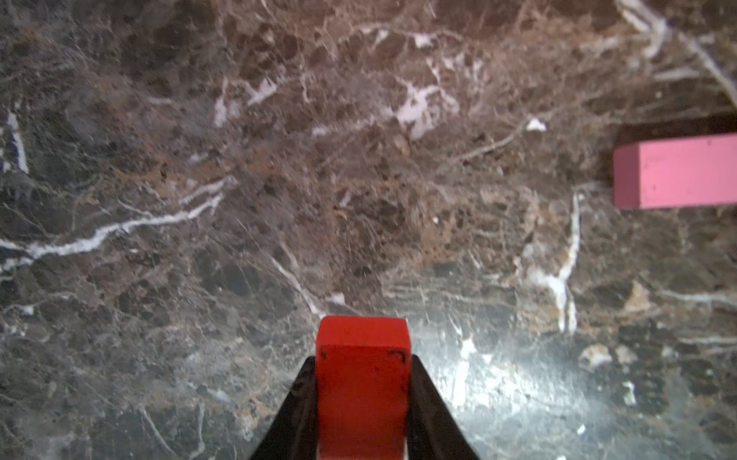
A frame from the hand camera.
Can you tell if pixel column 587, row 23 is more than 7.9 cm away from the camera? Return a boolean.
true
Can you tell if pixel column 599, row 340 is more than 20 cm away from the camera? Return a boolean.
false
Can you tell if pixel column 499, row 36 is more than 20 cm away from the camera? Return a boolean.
false
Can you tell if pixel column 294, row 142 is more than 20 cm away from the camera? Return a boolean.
false
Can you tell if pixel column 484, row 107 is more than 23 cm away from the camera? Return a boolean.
false
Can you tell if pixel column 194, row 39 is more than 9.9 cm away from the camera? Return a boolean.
true
